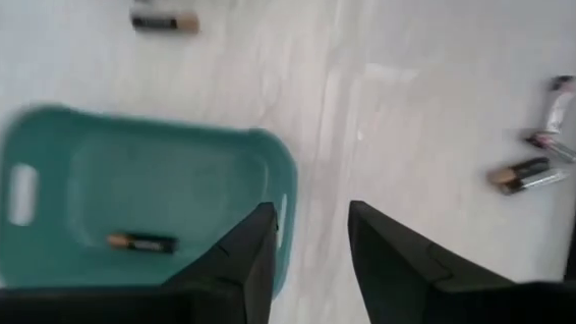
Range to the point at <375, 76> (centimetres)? It's roughly 24.9 cm from the lens.
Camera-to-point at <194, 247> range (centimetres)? 23.9 cm from the camera.
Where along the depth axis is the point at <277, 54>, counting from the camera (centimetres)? Close to 24.3 cm.
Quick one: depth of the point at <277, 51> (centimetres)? Close to 24.3 cm.
